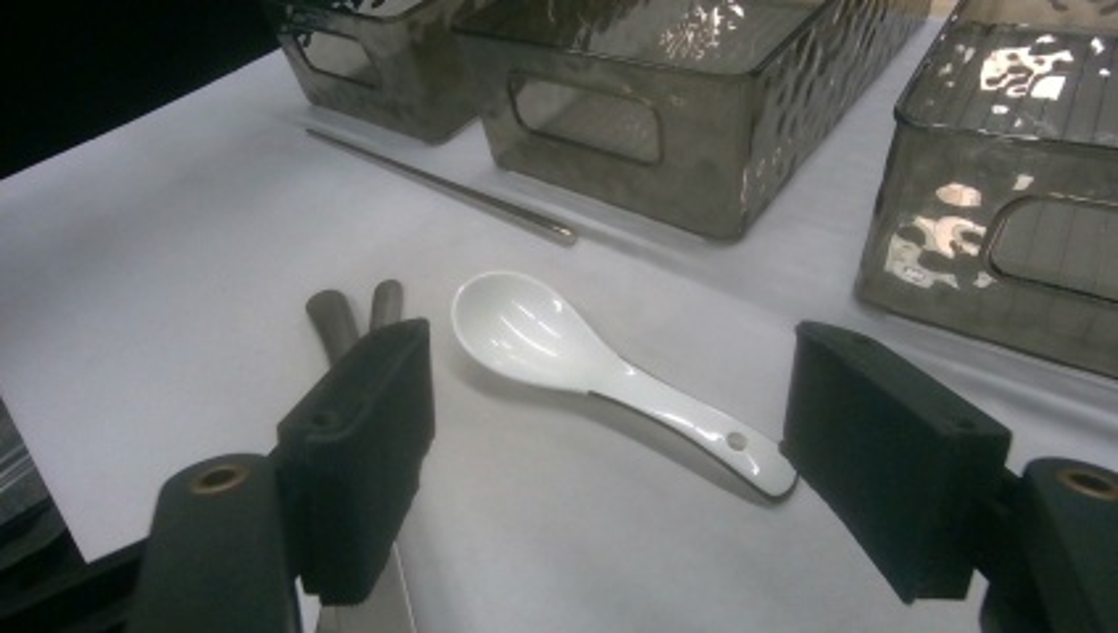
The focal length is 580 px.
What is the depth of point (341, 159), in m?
0.360
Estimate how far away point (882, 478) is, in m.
0.076
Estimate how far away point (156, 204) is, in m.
0.358
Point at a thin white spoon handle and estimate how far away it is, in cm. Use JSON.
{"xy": [731, 441], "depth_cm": 18.3}
